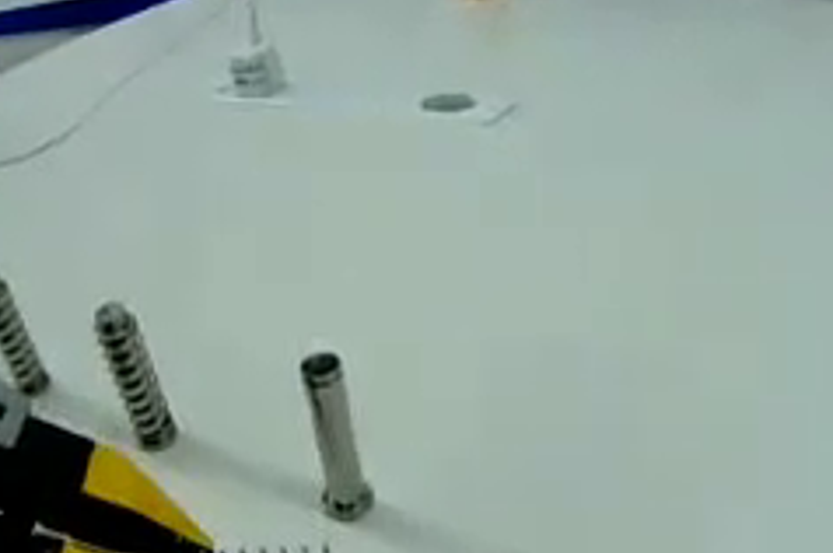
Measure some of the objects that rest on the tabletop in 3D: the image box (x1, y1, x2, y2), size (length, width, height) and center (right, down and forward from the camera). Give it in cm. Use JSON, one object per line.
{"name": "metal pin", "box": [301, 350, 374, 522], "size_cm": [1.4, 1.1, 5.7], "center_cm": [-2.3, 4.9, 21.1]}

